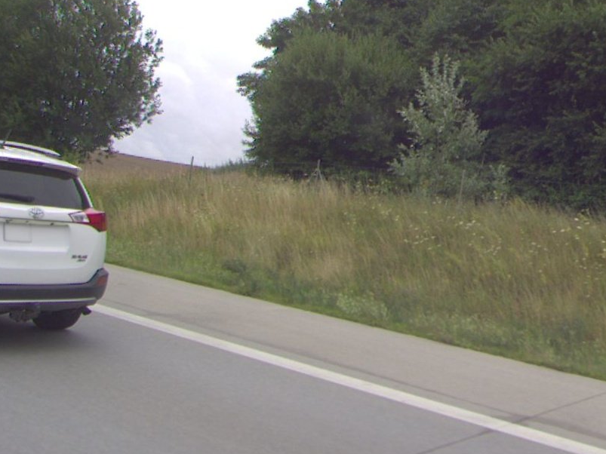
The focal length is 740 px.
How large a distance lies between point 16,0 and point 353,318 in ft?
106

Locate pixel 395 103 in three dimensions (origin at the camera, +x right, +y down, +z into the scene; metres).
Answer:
(4.44, -5.73, 35.71)

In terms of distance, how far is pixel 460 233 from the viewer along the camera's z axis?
16647 mm

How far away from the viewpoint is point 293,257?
1760cm

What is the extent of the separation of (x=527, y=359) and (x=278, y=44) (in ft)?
123

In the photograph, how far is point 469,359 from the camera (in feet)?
28.0

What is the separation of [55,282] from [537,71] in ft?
82.8

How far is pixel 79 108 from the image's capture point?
1506 inches

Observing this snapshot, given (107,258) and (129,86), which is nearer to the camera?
(107,258)

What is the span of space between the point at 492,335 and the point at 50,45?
104ft

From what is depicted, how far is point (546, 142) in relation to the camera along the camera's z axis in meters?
28.5

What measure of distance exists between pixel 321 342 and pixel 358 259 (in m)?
8.25

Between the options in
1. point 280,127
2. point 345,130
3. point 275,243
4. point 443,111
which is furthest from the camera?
point 280,127

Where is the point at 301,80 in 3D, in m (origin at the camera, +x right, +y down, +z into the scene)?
(0.04, -6.82, 36.89)

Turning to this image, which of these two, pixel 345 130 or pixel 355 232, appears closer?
pixel 355 232

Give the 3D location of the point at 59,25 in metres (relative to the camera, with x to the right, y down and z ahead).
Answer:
(-11.17, -9.24, 38.78)

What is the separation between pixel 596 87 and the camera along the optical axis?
1026 inches

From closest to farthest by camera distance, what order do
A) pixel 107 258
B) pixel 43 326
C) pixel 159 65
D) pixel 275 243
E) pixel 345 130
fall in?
pixel 43 326
pixel 107 258
pixel 275 243
pixel 345 130
pixel 159 65

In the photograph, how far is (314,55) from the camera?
3806cm

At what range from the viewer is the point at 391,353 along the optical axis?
8.39 metres

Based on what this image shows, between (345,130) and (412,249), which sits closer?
(412,249)

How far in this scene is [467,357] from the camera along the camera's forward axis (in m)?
8.69

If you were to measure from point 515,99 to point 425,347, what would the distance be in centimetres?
2207
